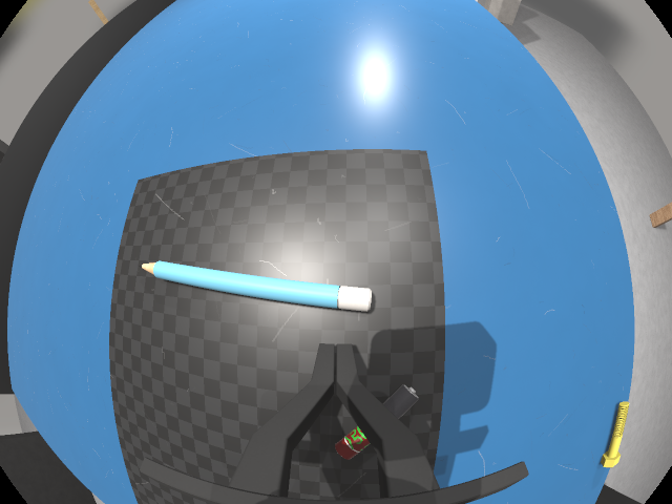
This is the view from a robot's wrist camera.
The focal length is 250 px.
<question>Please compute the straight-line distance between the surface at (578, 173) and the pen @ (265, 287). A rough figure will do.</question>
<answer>Close to 24 cm.</answer>
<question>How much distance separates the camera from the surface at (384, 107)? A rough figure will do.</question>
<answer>Roughly 14 cm from the viewpoint.</answer>
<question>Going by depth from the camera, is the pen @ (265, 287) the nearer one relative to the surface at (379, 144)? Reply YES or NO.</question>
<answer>YES</answer>
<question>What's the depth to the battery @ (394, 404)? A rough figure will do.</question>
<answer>9 cm from the camera.</answer>
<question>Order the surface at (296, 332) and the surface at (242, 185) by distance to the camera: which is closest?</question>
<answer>The surface at (296, 332) is nearer the lens.</answer>
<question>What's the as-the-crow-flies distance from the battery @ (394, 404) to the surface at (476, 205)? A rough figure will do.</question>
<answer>Around 11 cm, point to point.</answer>
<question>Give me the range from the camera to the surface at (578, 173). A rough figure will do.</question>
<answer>It's roughly 12 cm from the lens.</answer>
